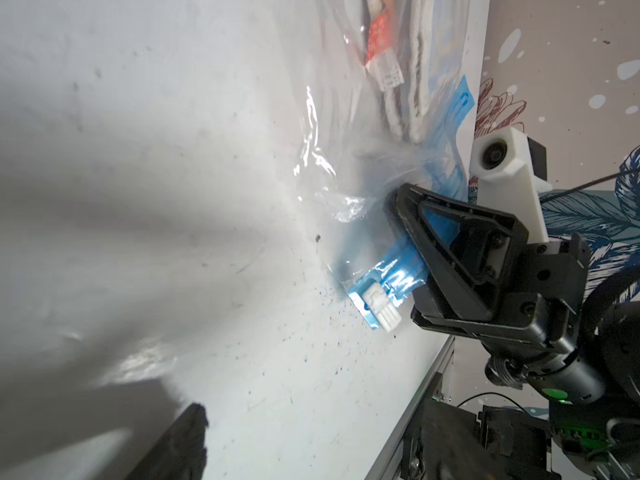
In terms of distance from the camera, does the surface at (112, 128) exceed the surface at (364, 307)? Nope.
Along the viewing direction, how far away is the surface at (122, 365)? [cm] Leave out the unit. 7.9
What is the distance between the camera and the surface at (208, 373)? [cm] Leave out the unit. 10.5
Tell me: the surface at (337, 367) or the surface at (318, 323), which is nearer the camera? surface at (318, 323)
